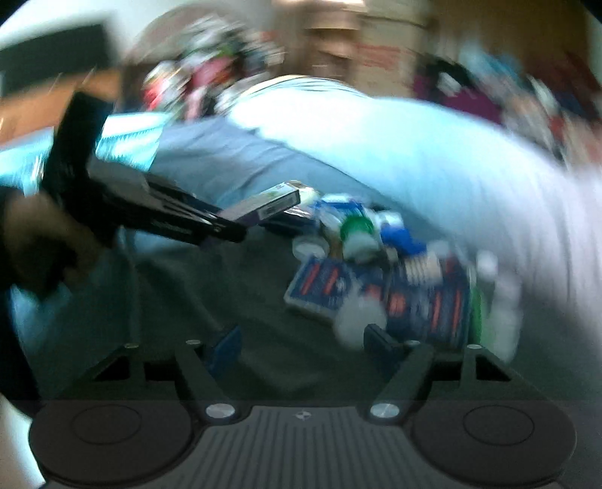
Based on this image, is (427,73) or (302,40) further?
(302,40)

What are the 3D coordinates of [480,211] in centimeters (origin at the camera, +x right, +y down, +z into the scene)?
(23.9, -7.2, 32.3)

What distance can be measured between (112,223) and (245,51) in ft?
8.027

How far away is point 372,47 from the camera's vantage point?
4.589ft

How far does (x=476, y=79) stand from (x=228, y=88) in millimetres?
1738

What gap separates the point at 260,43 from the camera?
6.237ft

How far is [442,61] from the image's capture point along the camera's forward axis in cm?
126.5

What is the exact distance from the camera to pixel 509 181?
29.0 centimetres

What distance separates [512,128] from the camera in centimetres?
113.8

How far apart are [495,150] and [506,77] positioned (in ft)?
4.815

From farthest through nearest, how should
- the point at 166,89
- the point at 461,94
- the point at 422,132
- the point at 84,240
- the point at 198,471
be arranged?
the point at 166,89 > the point at 461,94 > the point at 422,132 > the point at 84,240 > the point at 198,471

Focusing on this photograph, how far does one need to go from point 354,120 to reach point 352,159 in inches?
3.29

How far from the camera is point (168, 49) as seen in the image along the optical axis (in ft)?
4.762

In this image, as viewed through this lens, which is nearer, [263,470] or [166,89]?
[263,470]

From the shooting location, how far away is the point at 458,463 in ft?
0.123

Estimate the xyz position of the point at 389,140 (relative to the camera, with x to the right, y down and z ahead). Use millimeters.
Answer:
(149, -216, 441)

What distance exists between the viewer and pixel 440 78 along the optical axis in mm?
1245

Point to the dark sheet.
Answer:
(233, 293)
